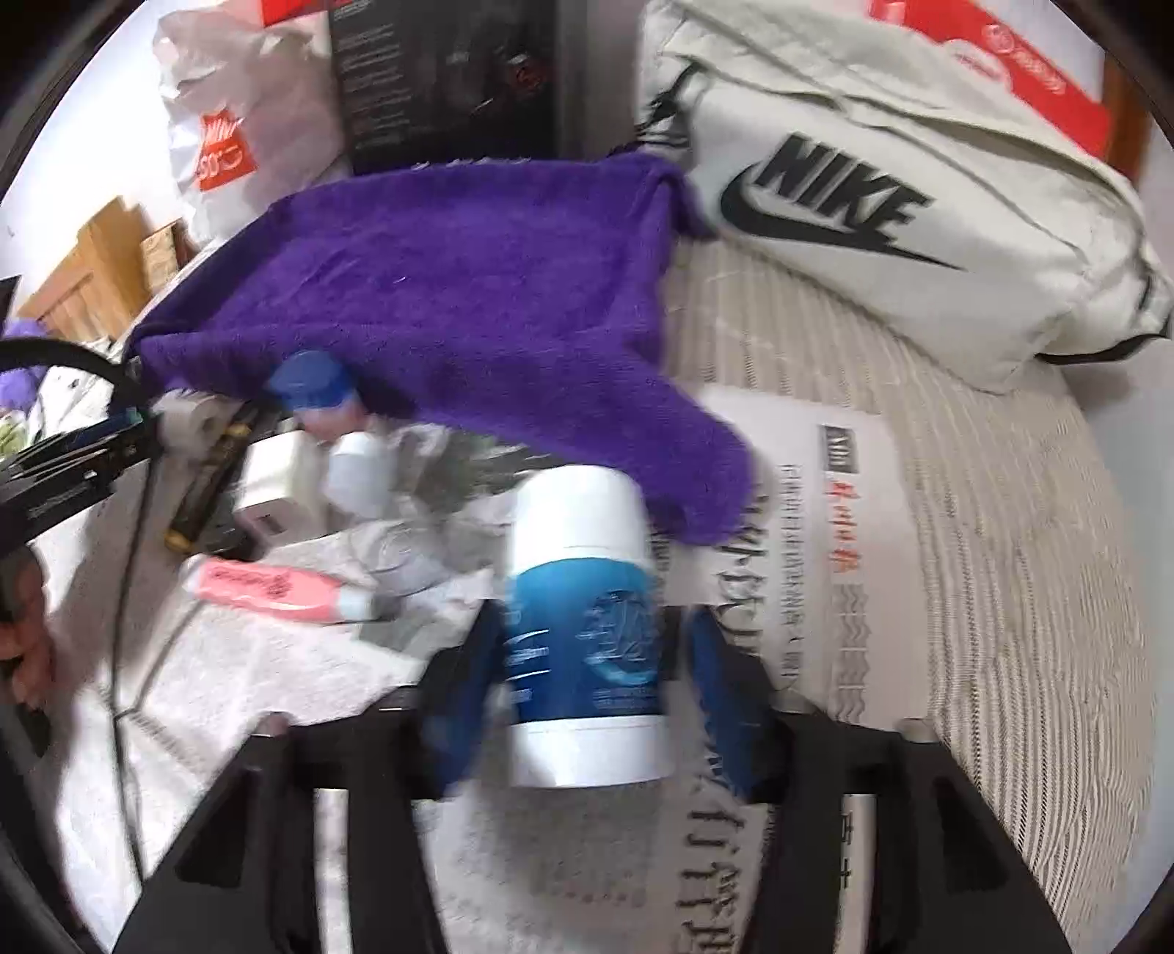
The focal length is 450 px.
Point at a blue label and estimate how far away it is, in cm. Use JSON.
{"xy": [585, 641], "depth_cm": 9.0}
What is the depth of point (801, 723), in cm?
7.0
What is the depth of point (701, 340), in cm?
19.1
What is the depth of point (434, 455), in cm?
15.2
